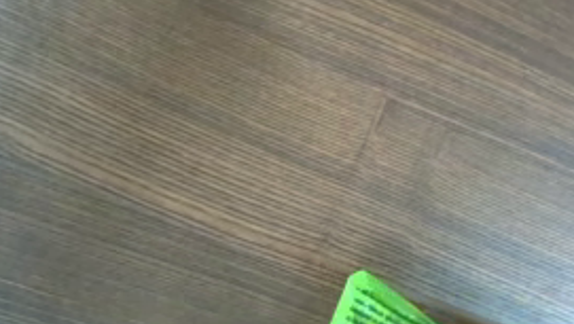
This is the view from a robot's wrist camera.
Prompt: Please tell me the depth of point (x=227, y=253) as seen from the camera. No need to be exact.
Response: Roughly 14 inches.

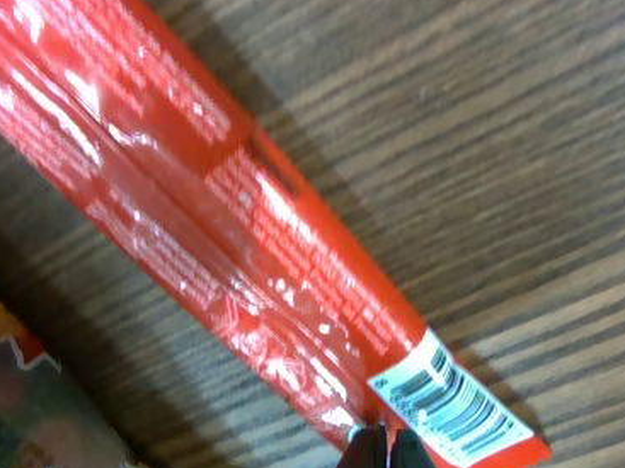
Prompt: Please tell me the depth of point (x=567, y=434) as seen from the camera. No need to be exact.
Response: Roughly 4 inches.

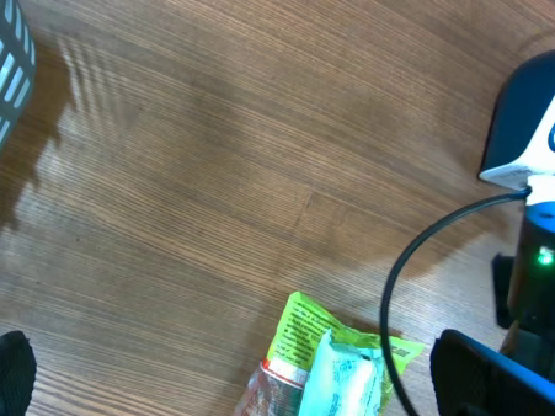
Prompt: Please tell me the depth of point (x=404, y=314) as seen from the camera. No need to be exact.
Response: Roughly 15 inches.

